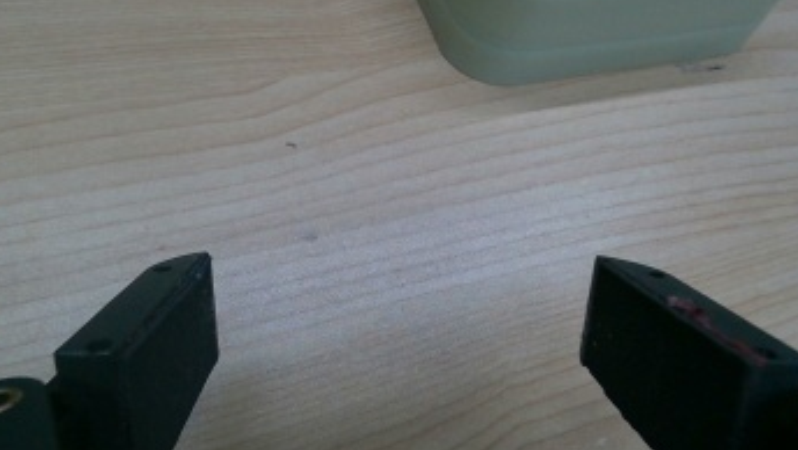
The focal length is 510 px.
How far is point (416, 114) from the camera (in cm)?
15.6
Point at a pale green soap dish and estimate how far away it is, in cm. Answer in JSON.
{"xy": [525, 28], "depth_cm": 14.7}
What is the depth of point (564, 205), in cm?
14.6
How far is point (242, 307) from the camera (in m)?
0.124
